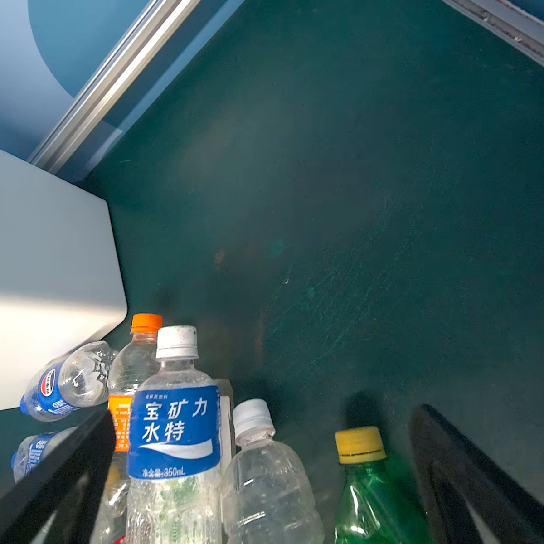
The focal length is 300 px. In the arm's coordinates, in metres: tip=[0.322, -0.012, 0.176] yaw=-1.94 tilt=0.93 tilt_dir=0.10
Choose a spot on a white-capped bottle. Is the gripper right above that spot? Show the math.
White-capped bottle: at (172, 512)
Where the gripper would land: (363, 388)
Error right in the image ≈ -0.097 m
Error up in the image ≈ -0.061 m
Image right, in the arm's axes = (cos(yaw), sin(yaw)) = (cos(-1.94), sin(-1.94)) = (-0.361, -0.933)
Image up, in the arm's axes = (-sin(yaw), cos(yaw)) = (0.933, -0.361)
Move = error right × image right + error up × image up = -0.097 × (-0.361, -0.933) + (-0.061) × (0.933, -0.361) = (-0.022, 0.113) m
New position = tip + move = (0.322, -0.012) + (-0.022, 0.113) = (0.300, 0.101) m
Length of the move = √((-0.022)² + 0.113²) = 0.115 m
Lined up (within 0.02 m)? 0.115 ≥ 0.02, so no
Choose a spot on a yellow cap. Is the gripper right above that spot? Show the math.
Yellow cap: at (360, 443)
Where the gripper would land: (363, 388)
Error right in the image ≈ 0.000 m
Error up in the image ≈ -0.029 m
Image right, in the arm's axes = (cos(yaw), sin(yaw)) = (cos(-1.94), sin(-1.94)) = (-0.361, -0.933)
Image up, in the arm's axes = (-sin(yaw), cos(yaw)) = (0.933, -0.361)
Move = error right × image right + error up × image up = 0.000 × (-0.361, -0.933) + (-0.029) × (0.933, -0.361) = (-0.027, 0.010) m
New position = tip + move = (0.322, -0.012) + (-0.027, 0.010) = (0.295, -0.002) m
Length of the move = √((-0.027)² + 0.010²) = 0.029 m
Lined up (within 0.02 m)? 0.029 ≥ 0.02, so no
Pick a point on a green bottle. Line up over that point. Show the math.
Green bottle: at (378, 516)
Where the gripper would land: (363, 388)
Error right in the image ≈ 0.007 m
Error up in the image ≈ -0.065 m
Image right, in the arm's axes = (cos(yaw), sin(yaw)) = (cos(-1.94), sin(-1.94)) = (-0.361, -0.933)
Image up, in the arm's axes = (-sin(yaw), cos(yaw)) = (0.933, -0.361)
Move = error right × image right + error up × image up = 0.007 × (-0.361, -0.933) + (-0.065) × (0.933, -0.361) = (-0.063, 0.017) m
New position = tip + move = (0.322, -0.012) + (-0.063, 0.017) = (0.259, 0.005) m
Length of the move = √((-0.063)² + 0.017²) = 0.065 m
Lined up before moving (within 0.02 m)? 0.065 ≥ 0.02, so no
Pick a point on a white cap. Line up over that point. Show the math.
White cap: at (178, 338)
Where the gripper would land: (363, 388)
Error right in the image ≈ -0.112 m
Error up in the image ≈ 0.034 m
Image right, in the arm's axes = (cos(yaw), sin(yaw)) = (cos(-1.94), sin(-1.94)) = (-0.361, -0.933)
Image up, in the arm's axes = (-sin(yaw), cos(yaw)) = (0.933, -0.361)
Move = error right × image right + error up × image up = -0.112 × (-0.361, -0.933) + 0.034 × (0.933, -0.361) = (0.072, 0.092) m
New position = tip + move = (0.322, -0.012) + (0.072, 0.092) = (0.394, 0.080) m
Length of the move = √(0.072² + 0.092²) = 0.117 m
Lined up before moving (within 0.02 m)? 0.117 ≥ 0.02, so no
